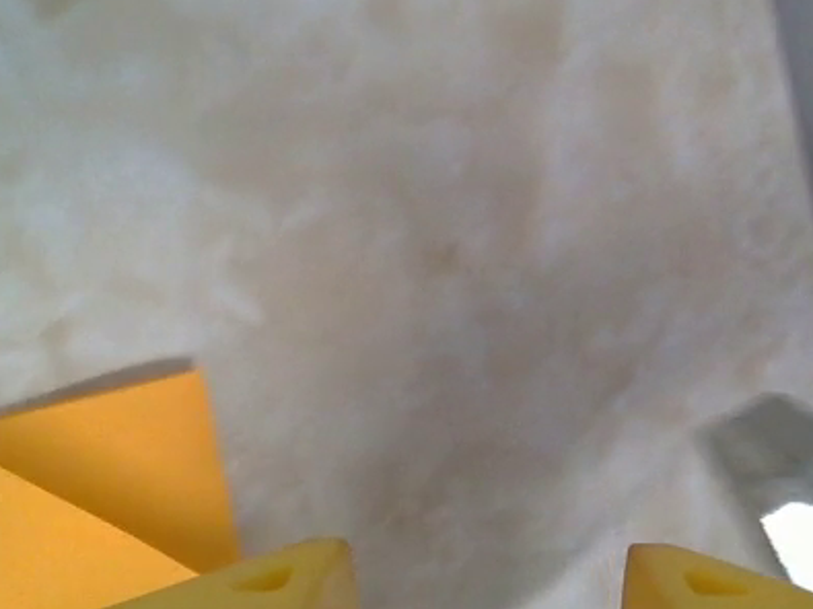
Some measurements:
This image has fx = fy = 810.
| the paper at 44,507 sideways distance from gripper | left: 9.0 centimetres |
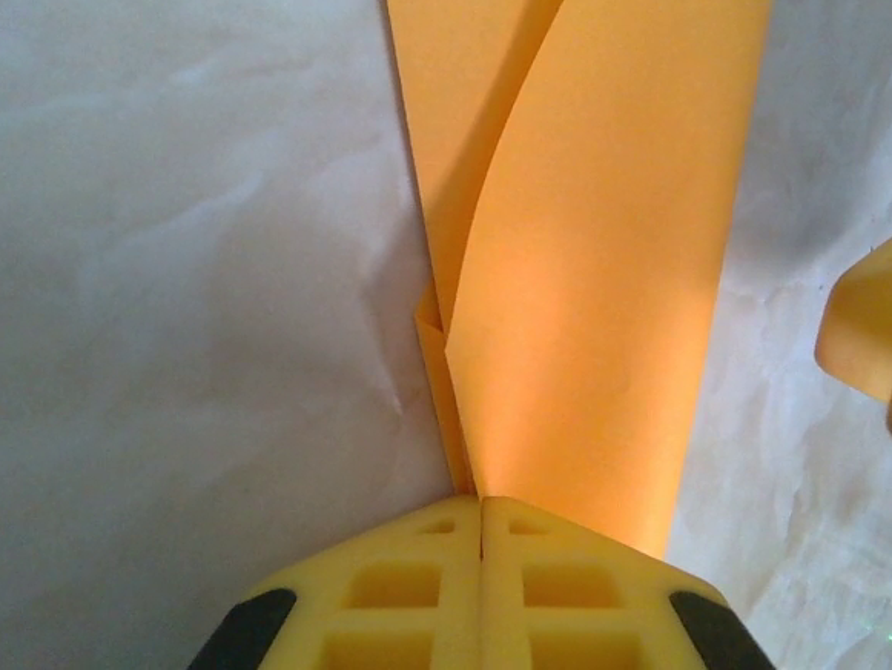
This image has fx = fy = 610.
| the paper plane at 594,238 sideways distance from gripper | right: 1.8 centimetres |
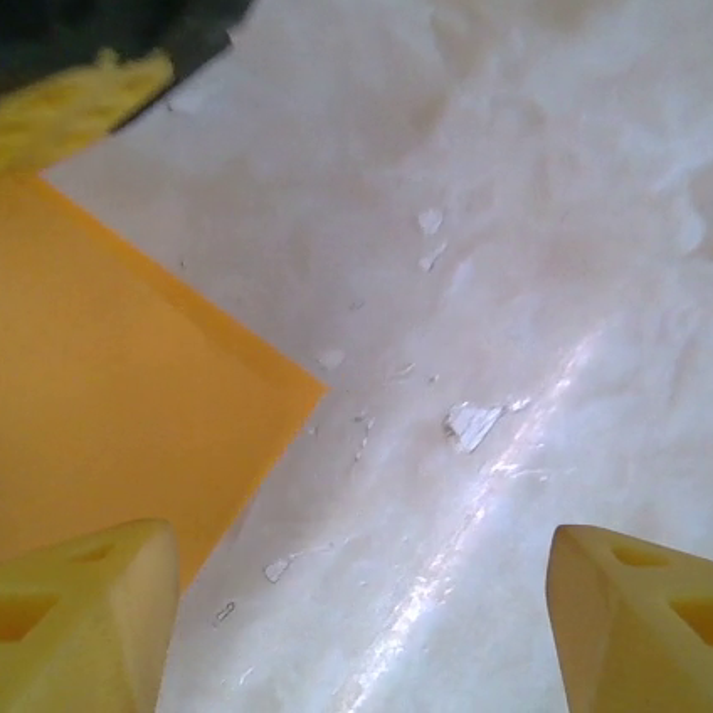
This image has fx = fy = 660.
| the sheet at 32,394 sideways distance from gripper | left: 8.1 centimetres |
